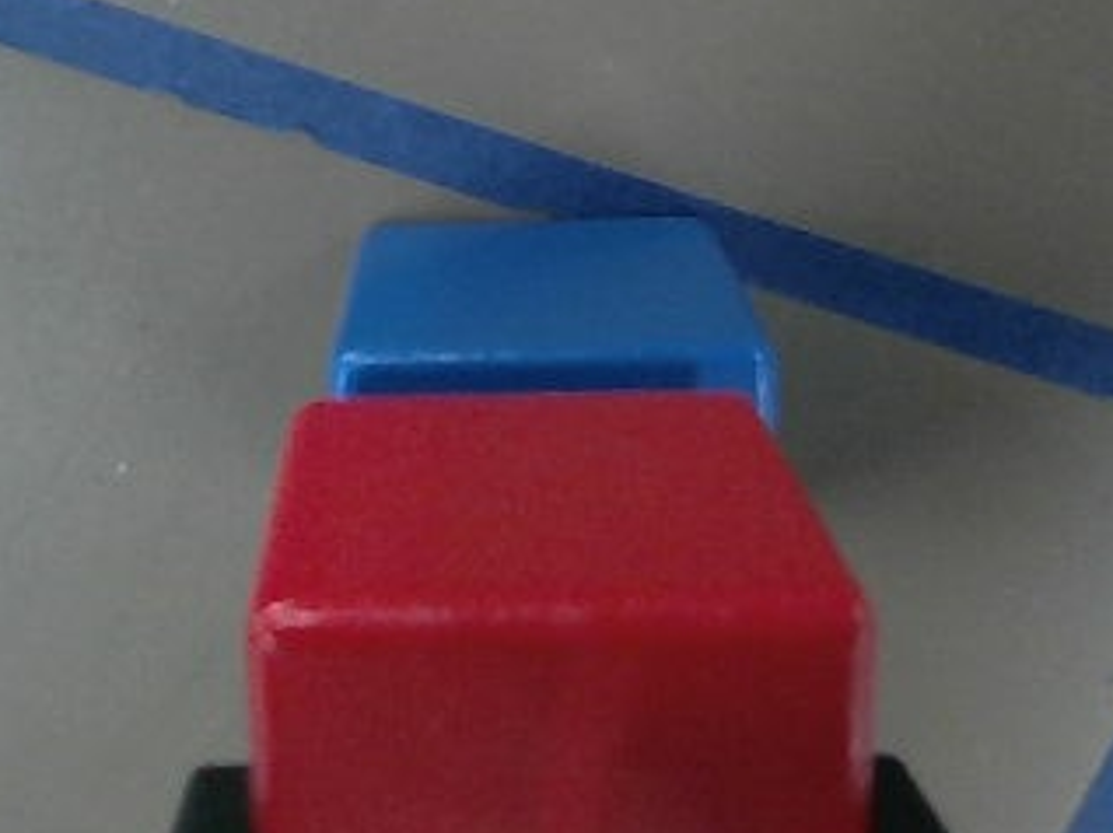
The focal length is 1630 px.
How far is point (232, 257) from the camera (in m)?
0.23
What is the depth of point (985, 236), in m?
0.22
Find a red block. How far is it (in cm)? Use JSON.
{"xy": [561, 628], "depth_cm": 13.0}
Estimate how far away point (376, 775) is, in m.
0.13
